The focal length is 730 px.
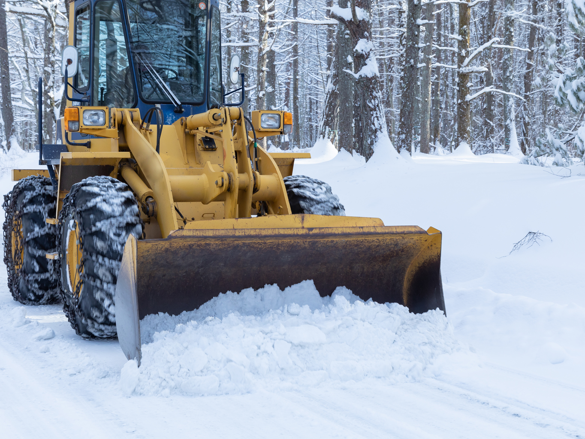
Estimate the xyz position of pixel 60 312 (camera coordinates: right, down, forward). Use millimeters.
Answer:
(-1985, 794, 6429)

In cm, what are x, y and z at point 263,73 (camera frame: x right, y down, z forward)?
(-87, -446, 2233)

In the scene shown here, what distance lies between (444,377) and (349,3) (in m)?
8.55

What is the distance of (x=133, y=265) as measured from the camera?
4500 mm

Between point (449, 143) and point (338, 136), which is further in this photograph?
point (449, 143)

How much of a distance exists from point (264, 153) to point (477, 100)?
33.4 meters

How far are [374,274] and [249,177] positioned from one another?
1.27 meters

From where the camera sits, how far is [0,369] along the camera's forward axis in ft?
15.5

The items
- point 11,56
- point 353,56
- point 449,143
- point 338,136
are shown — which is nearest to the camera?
point 353,56

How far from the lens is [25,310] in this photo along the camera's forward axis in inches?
250

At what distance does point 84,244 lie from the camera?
502 centimetres

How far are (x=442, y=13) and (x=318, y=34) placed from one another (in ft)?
31.8

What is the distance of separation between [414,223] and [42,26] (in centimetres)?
3047

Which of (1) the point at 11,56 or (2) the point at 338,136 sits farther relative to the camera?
(1) the point at 11,56

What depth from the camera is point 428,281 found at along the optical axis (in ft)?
17.3

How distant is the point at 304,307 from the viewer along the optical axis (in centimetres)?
499

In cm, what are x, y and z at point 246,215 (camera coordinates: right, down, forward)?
(-36, -3, 579)

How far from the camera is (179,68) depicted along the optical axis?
6.27m

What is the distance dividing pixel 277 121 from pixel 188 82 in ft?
2.75

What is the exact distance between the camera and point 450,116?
131ft

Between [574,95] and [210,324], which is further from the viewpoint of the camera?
[574,95]

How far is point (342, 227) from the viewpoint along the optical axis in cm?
505

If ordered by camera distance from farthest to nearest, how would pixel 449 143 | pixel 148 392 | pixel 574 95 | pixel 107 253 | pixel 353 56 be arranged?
pixel 449 143 > pixel 353 56 > pixel 574 95 > pixel 107 253 > pixel 148 392
